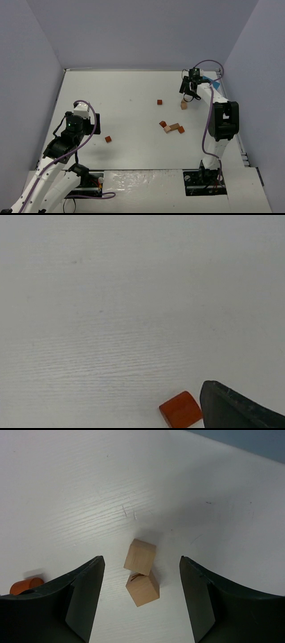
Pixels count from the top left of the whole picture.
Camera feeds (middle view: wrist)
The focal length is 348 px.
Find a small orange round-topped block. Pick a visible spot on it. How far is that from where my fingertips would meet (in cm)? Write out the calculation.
Where the fingertips would meet: at (98, 387), depth ≈ 14.9 cm
Small orange round-topped block: at (180, 411), depth ≈ 30.7 cm
Forward = object depth - fingertip depth = 30.7 - 14.9 = 15.8 cm
Right of the fingertips ≈ 6.7 cm
Down from the fingertips ≈ 4.0 cm
Distance = √(forward² + right² + down²) = √(15.8² + 6.7² + 4.0²) = 17.6 cm
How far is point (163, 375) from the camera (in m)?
0.332
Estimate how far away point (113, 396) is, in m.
0.330
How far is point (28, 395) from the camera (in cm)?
33.3
